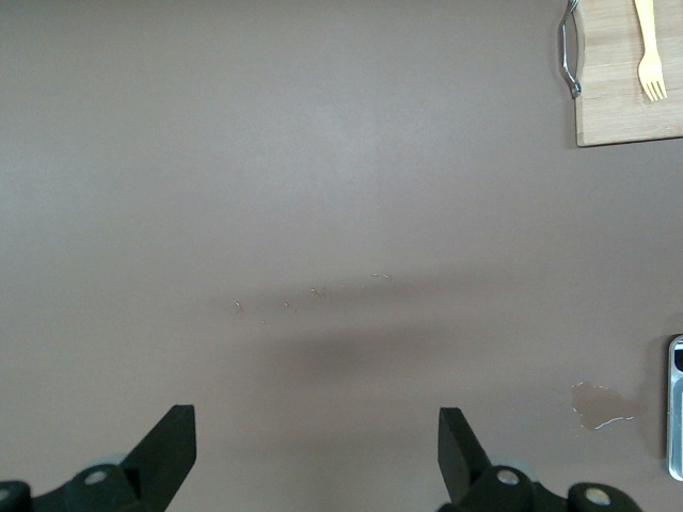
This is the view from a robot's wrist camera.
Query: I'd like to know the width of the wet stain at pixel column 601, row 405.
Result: 0.053 metres.
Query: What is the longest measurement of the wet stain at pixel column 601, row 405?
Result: 0.085 metres.
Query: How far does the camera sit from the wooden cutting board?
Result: 0.504 metres.
